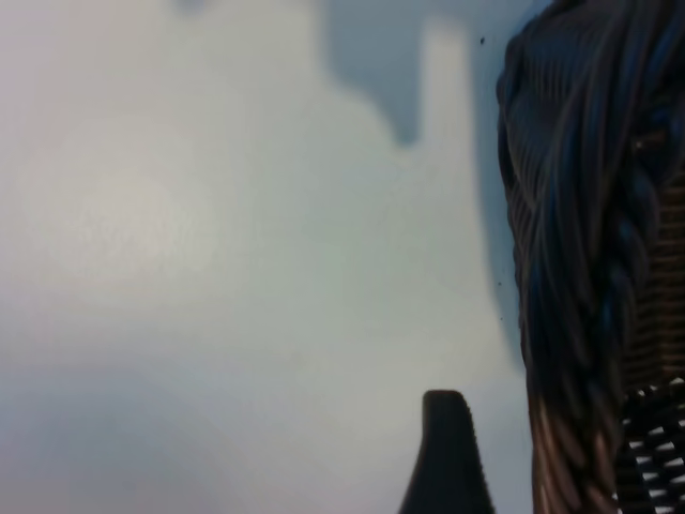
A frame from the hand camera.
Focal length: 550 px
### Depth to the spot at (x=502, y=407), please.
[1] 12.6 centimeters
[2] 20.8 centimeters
2

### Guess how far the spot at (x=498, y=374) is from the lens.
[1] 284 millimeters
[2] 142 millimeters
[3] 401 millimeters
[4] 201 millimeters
4

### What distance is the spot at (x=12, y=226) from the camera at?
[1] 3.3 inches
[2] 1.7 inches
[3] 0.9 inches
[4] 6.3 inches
4

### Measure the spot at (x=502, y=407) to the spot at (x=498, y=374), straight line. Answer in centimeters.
1.6 centimeters

